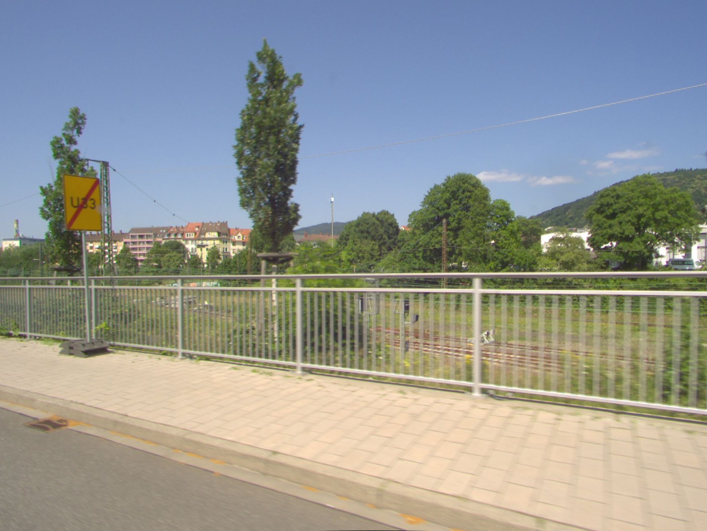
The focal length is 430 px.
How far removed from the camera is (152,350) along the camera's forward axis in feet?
29.1

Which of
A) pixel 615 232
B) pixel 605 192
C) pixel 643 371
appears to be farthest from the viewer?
pixel 605 192

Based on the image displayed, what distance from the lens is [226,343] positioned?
6.66m

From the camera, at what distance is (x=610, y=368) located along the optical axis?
34.6 metres

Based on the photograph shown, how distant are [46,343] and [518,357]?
123 ft

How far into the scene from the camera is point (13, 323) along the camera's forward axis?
10103 mm

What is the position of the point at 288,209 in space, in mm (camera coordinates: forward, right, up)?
(7934, -1167, 965)

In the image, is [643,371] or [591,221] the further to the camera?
[591,221]

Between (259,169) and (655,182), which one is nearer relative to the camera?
(259,169)

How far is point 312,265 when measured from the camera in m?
7.27

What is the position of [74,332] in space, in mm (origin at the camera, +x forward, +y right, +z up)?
(8893, -5570, -1295)

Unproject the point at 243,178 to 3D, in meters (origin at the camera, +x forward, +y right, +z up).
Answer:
(7.96, -1.98, 1.51)

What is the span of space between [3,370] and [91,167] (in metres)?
6.50

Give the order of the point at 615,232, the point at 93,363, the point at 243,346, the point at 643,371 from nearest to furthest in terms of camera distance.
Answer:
1. the point at 93,363
2. the point at 243,346
3. the point at 643,371
4. the point at 615,232

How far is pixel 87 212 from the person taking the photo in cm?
763

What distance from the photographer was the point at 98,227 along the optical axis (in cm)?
781

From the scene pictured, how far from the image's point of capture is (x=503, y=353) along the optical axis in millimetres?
40546

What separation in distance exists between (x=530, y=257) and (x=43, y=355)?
7612 centimetres

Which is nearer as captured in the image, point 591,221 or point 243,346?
point 243,346

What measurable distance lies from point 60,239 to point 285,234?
714cm

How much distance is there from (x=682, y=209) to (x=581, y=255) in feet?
50.9

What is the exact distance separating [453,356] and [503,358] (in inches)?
182

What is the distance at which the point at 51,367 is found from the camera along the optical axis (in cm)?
672
